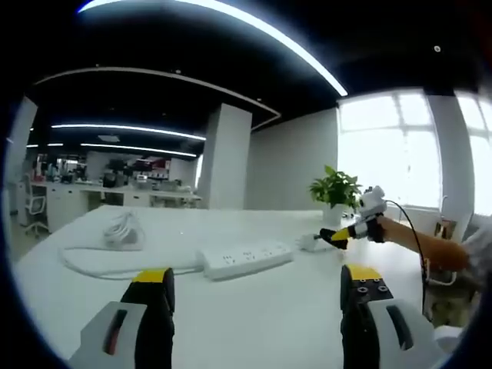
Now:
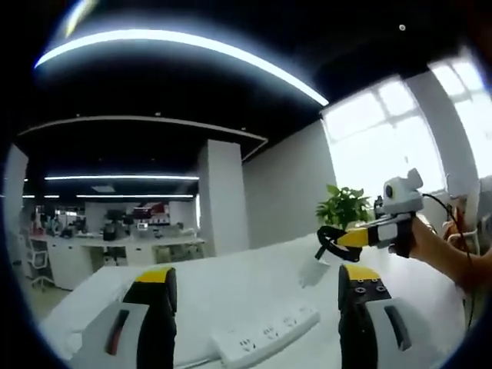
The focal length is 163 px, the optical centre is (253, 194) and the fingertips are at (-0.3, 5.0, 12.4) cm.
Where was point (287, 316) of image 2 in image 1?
[265, 249]
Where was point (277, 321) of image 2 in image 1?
[257, 250]
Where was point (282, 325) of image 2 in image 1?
[259, 253]
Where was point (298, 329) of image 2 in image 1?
[273, 259]
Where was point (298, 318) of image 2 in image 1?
[274, 252]
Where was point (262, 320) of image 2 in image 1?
[244, 247]
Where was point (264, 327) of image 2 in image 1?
[245, 251]
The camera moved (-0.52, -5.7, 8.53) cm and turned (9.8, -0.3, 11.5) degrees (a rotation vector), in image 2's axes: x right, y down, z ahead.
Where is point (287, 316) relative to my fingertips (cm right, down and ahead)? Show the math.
Same point in image 1: (265, 249)
Lens distortion: too large to triangulate
Depth by eye ≈ 23.4 cm
Right of the camera ≈ 6.3 cm
Down from the camera ≈ 22.5 cm
From the fingertips = (right, down, depth) − fingertips = (6.3, 22.5, 23.4) − (-0.3, 5.0, 12.4) = (6.6, 17.5, 11.0) cm
Is that point where the fingertips would close? no
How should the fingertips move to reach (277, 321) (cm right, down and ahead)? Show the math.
Same point in image 1: (257, 250)
Lens distortion: too large to triangulate
Depth by eye ≈ 22.0 cm
Right of the camera ≈ 4.3 cm
Down from the camera ≈ 22.4 cm
From the fingertips = (right, down, depth) − fingertips = (4.3, 22.4, 22.0) − (-0.3, 5.0, 12.4) = (4.6, 17.4, 9.6) cm
Is that point where the fingertips would close? no
